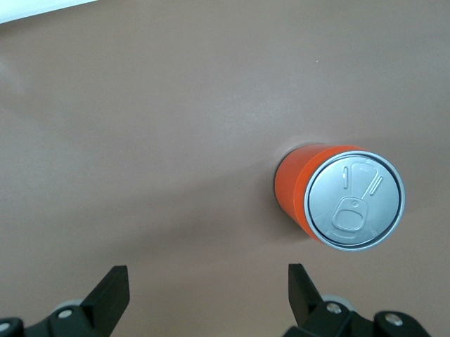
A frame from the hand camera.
Is the can positioned to the left or right of the gripper in this frame? Reply in plain English.
=> Looks like right.
I'd like the distance from the camera to the can. Roughly is fine. Reply in plain English.
=> Roughly 436 mm from the viewpoint.
